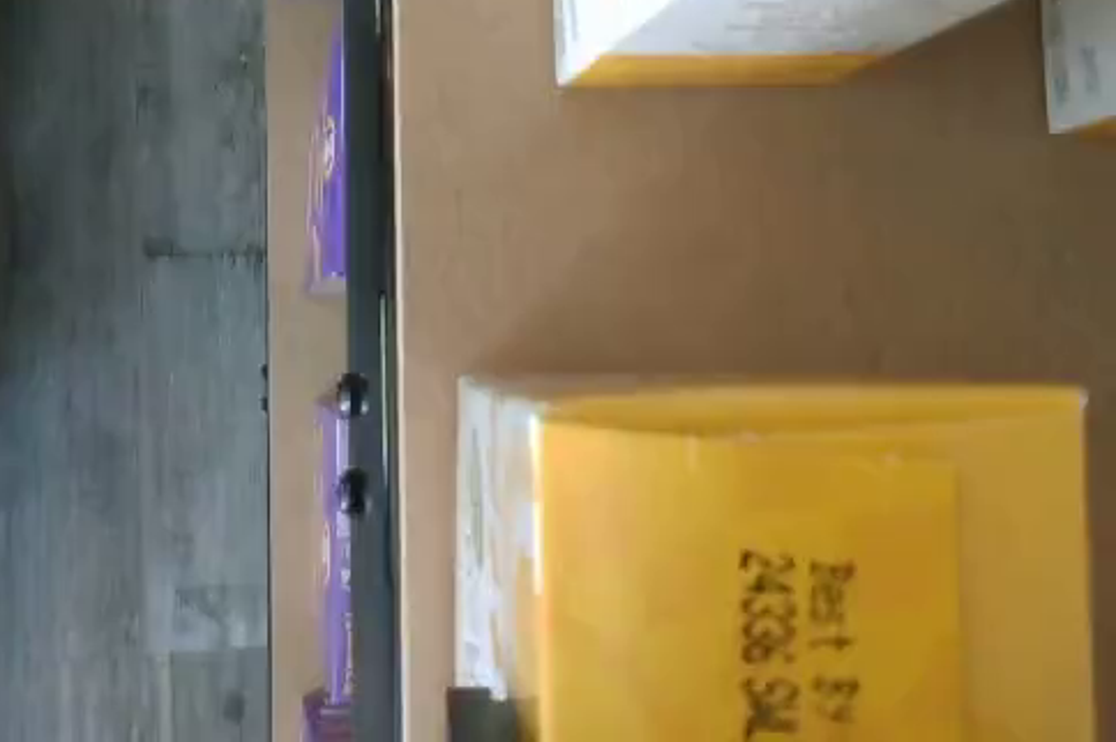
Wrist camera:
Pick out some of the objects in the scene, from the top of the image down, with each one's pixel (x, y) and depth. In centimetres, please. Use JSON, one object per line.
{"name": "purple box", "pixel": [326, 222], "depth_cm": 74.1}
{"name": "purple box", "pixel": [333, 429], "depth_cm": 72.3}

